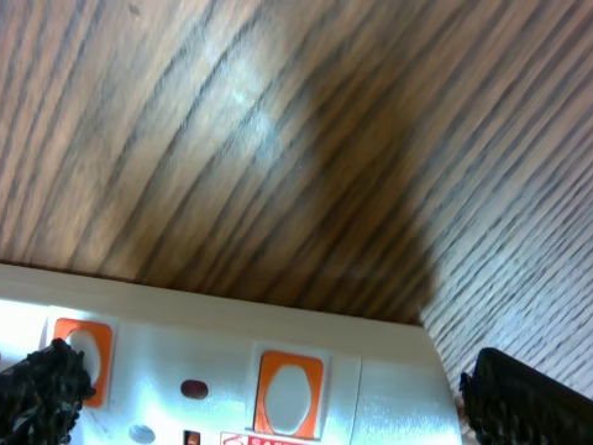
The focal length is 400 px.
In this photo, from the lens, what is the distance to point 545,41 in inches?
3.64

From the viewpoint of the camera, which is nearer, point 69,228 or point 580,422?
point 580,422

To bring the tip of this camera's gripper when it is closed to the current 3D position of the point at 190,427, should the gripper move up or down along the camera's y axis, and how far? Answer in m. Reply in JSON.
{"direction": "down", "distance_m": 0.017}

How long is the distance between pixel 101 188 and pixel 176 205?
21mm

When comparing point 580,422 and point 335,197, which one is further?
point 335,197

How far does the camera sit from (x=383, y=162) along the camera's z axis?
103 mm

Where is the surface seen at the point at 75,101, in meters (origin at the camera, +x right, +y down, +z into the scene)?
(-0.057, -0.031, 0.101)

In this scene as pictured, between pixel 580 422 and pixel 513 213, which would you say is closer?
pixel 580 422

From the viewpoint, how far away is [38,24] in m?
0.095

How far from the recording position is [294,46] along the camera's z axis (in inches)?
3.72

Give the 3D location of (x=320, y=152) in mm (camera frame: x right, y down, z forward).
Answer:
(6, -18, 103)

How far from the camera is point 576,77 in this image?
9.5 centimetres

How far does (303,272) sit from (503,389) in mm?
54

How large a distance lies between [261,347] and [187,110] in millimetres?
62

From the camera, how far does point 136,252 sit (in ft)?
0.375

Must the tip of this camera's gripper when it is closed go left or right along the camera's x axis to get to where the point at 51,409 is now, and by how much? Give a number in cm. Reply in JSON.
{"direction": "left", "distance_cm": 4.7}

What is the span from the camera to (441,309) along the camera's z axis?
0.116 metres

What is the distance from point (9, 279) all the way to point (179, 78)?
0.074m

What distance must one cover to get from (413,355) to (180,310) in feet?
0.202

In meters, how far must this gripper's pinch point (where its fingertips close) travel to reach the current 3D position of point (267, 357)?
0.005

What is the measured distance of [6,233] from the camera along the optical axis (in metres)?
0.115

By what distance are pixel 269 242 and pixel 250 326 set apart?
23mm

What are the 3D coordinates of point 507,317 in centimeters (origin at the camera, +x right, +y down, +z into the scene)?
(6.0, 2.7, 11.6)

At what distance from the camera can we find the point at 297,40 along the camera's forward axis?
3.70 inches

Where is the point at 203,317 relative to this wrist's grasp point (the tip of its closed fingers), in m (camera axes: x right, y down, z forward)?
(-0.021, -0.010, 0.010)
